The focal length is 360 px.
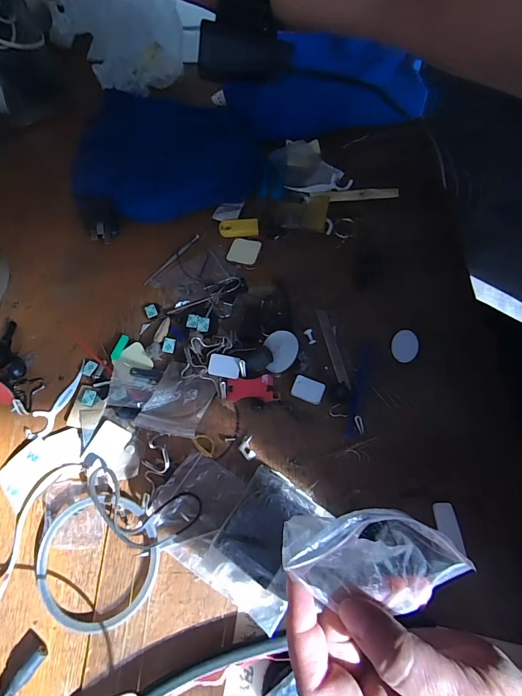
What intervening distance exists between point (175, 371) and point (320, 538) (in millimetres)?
179

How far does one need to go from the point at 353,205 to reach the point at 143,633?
1.334 ft

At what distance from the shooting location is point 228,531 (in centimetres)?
24.9

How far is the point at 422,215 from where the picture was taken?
0.366m

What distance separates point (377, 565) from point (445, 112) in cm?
45.9

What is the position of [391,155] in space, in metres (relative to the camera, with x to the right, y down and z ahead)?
(0.146, -0.215, 0.405)

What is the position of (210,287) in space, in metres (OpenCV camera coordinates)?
(-0.048, -0.058, 0.348)

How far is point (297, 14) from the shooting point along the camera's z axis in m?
0.258

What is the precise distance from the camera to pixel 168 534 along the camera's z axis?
0.263 m

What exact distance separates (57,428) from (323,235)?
0.302 meters

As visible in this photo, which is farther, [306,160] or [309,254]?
[306,160]

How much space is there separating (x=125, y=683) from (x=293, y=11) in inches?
18.18

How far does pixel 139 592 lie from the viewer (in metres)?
0.250

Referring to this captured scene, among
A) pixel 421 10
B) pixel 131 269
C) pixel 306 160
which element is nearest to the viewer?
pixel 421 10

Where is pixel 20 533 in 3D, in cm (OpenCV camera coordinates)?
(-17.9, 13.8, 27.0)

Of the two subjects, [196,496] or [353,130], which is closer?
[196,496]

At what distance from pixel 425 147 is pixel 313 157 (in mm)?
124

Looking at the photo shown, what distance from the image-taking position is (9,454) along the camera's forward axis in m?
0.291

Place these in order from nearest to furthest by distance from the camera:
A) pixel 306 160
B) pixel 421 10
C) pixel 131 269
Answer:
pixel 421 10 < pixel 131 269 < pixel 306 160

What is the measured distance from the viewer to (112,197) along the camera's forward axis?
0.365 meters

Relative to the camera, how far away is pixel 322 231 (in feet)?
1.219

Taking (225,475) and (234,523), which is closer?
(234,523)

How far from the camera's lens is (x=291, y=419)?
298mm
